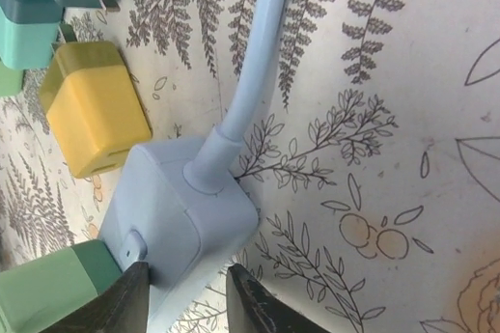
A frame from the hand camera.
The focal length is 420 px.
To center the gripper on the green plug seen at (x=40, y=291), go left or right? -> Left
